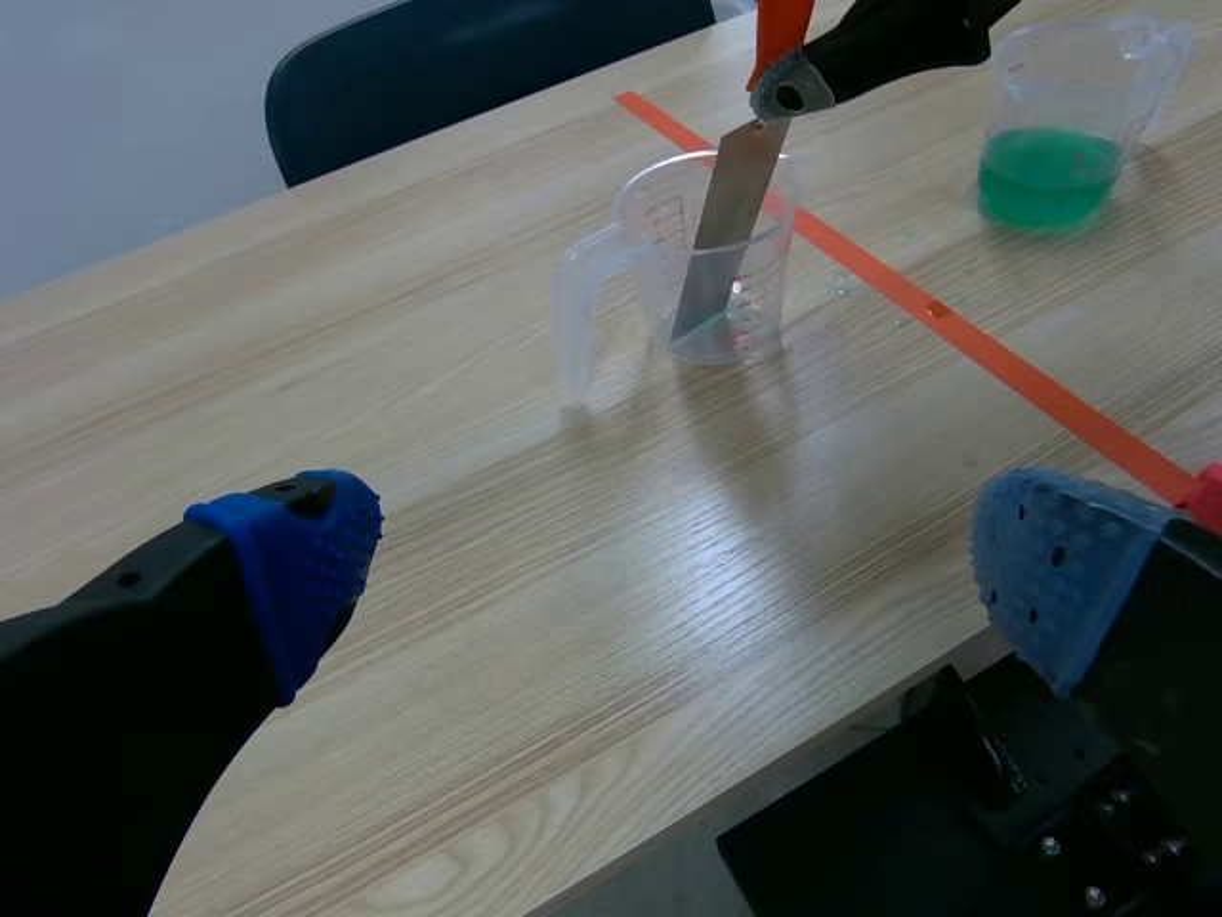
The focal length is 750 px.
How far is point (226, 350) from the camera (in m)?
0.49
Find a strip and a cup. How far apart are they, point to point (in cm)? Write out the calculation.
Strip: at (1135, 457), depth ≈ 34.0 cm
Cup: at (673, 209), depth ≈ 41.3 cm
Gap in the image plane ≈ 24.8 cm
Depth gap = 41.3 - 34.0 = 7.3 cm
Total distance = √(gap in the image plane² + depth gap²) = √(24.8² + 7.3²) = 25.9 cm
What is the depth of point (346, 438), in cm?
42.4
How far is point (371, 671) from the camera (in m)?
0.33
